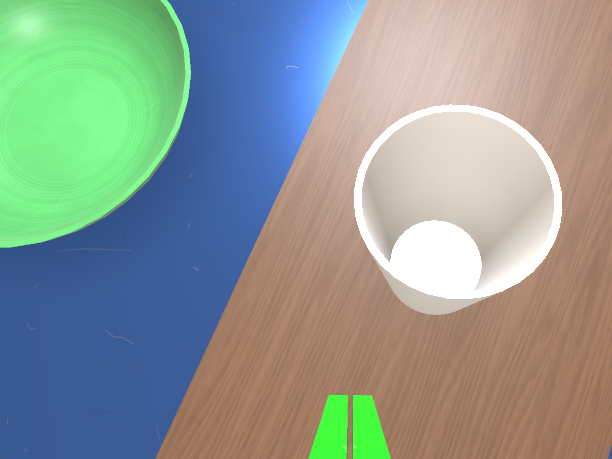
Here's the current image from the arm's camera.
Question: Tell me the distance from the viewpoint to the bowl at (x=47, y=109).
(1) 40.1 cm
(2) 10.4 cm
(3) 78.8 cm
(4) 20.4 cm
Answer: (1)

Question: At what distance from the camera does the spot at pixel (x=606, y=276) appear?
(1) 66.0 cm
(2) 32.9 cm
(3) 264.6 cm
(4) 132.1 cm
Answer: (2)

Question: How far is the cup at (x=456, y=206) from me, looking through this camera?
(1) 32.5 cm
(2) 17.2 cm
Answer: (1)

Question: Give the depth of the spot at pixel (x=484, y=371) relative to the camera.
(1) 32.3 cm
(2) 17.4 cm
Answer: (1)

